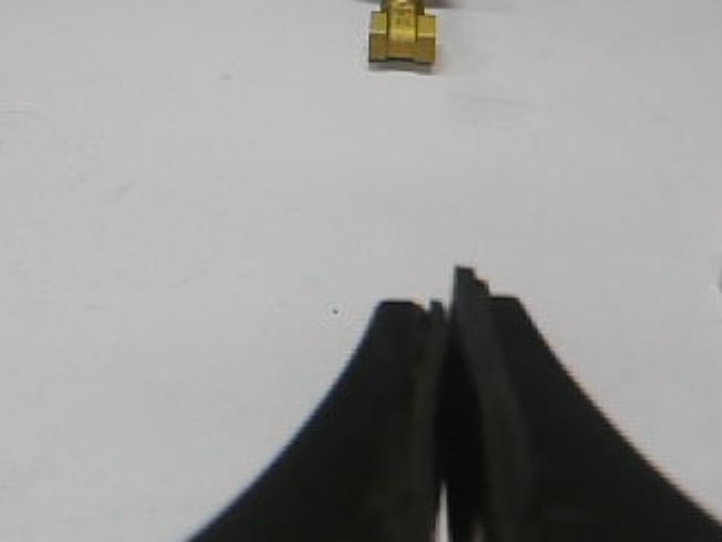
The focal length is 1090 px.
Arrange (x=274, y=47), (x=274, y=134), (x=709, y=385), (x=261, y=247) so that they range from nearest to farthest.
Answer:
(x=709, y=385)
(x=261, y=247)
(x=274, y=134)
(x=274, y=47)

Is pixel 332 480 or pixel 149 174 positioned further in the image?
pixel 149 174

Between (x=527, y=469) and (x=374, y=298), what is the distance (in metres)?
0.354

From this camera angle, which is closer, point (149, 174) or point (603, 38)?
point (149, 174)

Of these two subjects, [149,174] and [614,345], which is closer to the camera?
[614,345]

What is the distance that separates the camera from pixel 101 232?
45.7cm

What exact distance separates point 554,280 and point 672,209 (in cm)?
7.4

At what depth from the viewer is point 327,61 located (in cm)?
54.1

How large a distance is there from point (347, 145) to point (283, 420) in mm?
149

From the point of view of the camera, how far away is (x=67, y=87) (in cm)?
51.7

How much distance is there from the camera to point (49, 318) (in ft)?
1.399

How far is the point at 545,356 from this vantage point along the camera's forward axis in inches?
4.32

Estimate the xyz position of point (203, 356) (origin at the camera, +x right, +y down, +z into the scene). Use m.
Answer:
(-0.058, 0.031, 0.417)

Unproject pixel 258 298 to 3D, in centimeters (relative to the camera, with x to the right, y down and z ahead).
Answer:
(-4.0, 1.0, 43.6)

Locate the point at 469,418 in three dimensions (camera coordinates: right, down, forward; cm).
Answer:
(1.1, 1.4, 10.9)

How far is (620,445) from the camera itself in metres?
0.091

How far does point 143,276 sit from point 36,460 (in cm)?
8.4

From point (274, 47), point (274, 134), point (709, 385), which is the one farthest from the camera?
point (274, 47)

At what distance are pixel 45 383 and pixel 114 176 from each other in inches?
4.21

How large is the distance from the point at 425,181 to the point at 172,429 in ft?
0.524

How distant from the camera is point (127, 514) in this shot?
14.77 inches

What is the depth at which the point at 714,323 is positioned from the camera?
0.437m

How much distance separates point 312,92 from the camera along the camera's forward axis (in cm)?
52.3
